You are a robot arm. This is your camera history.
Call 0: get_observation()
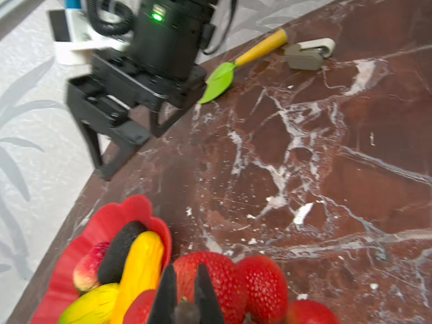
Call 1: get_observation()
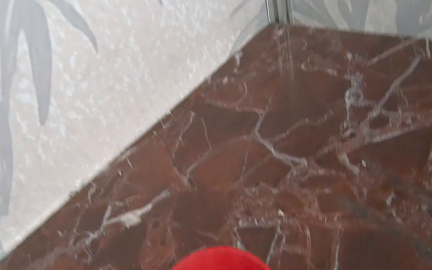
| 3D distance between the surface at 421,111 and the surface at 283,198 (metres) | 0.189 |
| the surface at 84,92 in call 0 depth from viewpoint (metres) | 0.151 |
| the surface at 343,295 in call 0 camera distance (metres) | 0.215 |
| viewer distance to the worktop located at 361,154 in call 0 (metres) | 0.271 |
